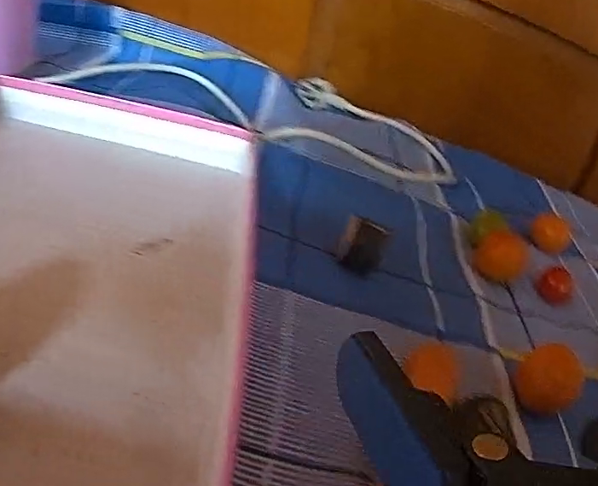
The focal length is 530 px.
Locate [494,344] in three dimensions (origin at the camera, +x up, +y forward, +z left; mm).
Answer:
(-63, 305, -123)

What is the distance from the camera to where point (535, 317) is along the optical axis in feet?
1.142

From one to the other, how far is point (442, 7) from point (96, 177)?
0.404 meters

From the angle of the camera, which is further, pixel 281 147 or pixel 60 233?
pixel 281 147

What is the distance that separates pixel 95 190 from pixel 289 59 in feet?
1.049

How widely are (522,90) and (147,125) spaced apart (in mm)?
439

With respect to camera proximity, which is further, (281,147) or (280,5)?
(280,5)

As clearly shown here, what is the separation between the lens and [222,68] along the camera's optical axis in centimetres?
49.3

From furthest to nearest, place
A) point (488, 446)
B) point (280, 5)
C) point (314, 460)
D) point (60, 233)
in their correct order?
point (280, 5)
point (60, 233)
point (314, 460)
point (488, 446)

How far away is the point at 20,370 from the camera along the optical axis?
0.169 metres

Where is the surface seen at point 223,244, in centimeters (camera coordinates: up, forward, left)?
(-0.1, 27.6, 4.0)

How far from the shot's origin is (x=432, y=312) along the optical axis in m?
0.310

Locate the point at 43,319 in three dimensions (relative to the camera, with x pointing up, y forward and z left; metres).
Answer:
(-0.033, 0.193, 0.101)

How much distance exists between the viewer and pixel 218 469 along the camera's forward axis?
14.3cm

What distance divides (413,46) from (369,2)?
0.066 m

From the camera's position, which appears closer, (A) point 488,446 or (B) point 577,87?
(A) point 488,446

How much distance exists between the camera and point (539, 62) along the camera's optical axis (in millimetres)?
533

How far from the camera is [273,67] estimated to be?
533 millimetres

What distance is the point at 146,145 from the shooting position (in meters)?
0.329

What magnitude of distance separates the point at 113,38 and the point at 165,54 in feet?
0.188

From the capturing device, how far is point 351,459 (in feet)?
0.648

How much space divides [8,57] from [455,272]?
36.2 cm

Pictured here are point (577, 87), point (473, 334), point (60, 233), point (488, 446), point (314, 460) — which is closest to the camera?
point (488, 446)
